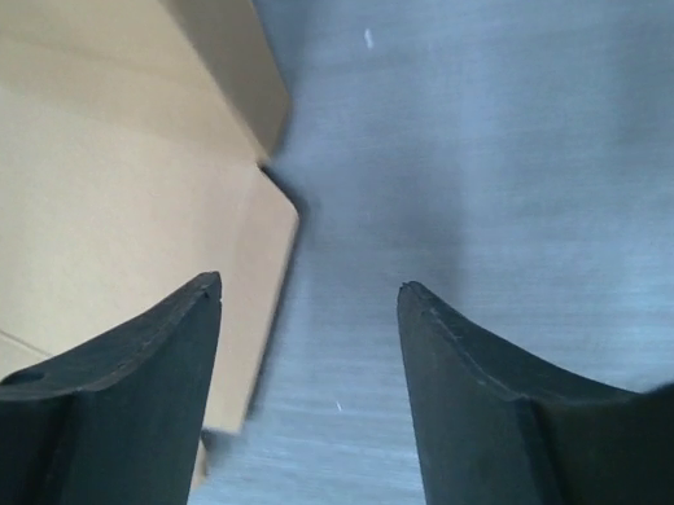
Behind the spot at pixel (478,367), at a greater camera distance, sits the spot at pixel (362,289), by 131 millimetres.
The distance from the camera to the spot at pixel (36,233) is 264 millimetres.
Subtracting the depth of the spot at pixel (205,363) from that of the spot at pixel (252,201) gives 92 millimetres.
The depth of the spot at pixel (88,121) exceeds that of the spot at pixel (490,135) by 51 millimetres.
The estimated distance from the spot at pixel (362,289) to the spot at pixel (88,121) is 162 millimetres.
The distance separating the spot at pixel (36,233) and the spot at pixel (490,135) is roughly 234 millimetres.
